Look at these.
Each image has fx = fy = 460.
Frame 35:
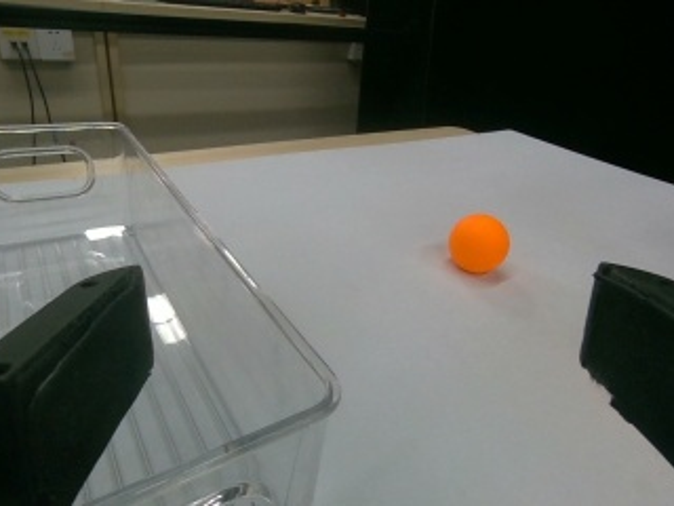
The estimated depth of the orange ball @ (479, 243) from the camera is 0.301 meters.
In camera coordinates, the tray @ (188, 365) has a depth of 0.213 meters.
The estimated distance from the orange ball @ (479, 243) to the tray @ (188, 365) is 0.194 meters.
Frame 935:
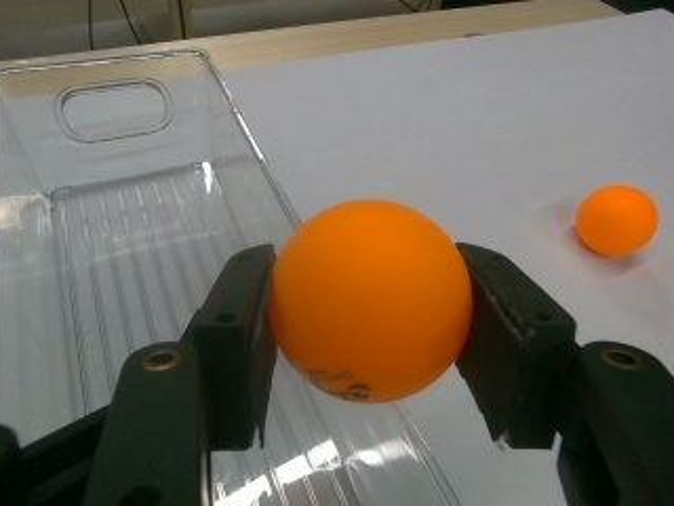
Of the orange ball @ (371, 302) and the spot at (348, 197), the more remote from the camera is the spot at (348, 197).
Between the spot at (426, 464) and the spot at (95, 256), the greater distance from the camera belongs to the spot at (95, 256).
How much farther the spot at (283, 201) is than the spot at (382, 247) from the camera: 0.096 meters.
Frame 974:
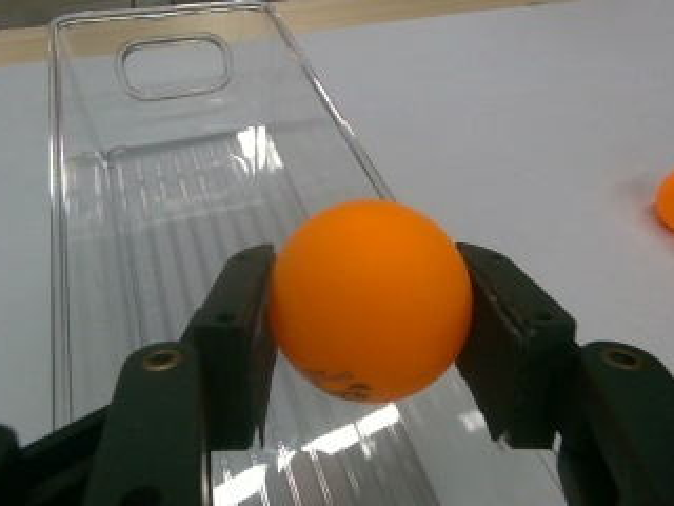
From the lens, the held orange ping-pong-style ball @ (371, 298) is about 0.069 meters away.
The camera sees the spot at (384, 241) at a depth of 0.072 meters.
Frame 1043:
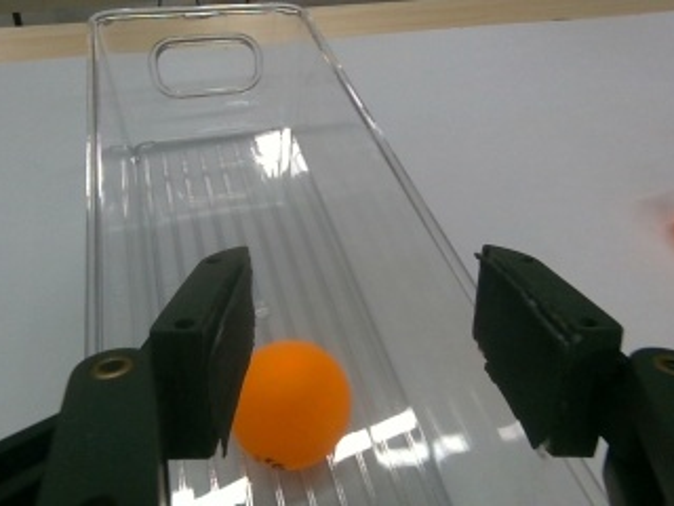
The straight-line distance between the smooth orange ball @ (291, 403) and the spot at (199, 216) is 0.122 meters.
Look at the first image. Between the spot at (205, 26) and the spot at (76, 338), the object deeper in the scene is the spot at (205, 26).
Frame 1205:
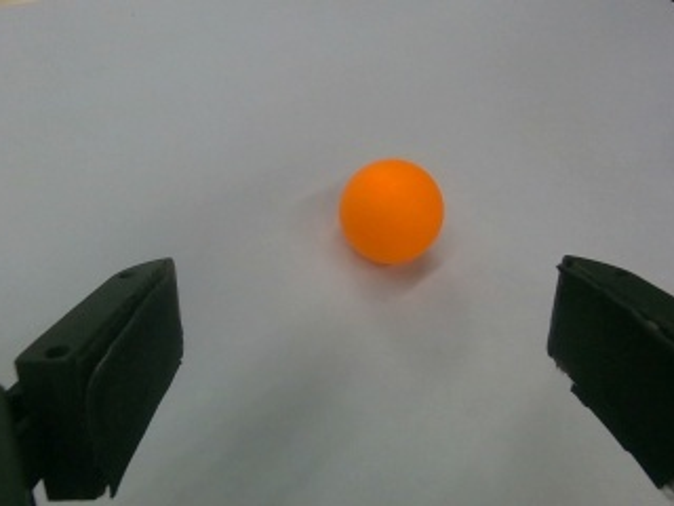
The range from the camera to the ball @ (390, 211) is 0.162 meters.
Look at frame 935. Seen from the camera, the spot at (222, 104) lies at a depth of 0.216 meters.
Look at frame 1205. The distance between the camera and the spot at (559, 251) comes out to 0.204 meters.
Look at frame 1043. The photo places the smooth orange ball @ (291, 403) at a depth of 0.148 meters.
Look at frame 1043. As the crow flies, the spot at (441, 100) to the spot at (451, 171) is 0.075 meters.
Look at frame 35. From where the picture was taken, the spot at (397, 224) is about 0.372 meters away.
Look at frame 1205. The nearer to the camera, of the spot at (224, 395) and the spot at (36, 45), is the spot at (224, 395).
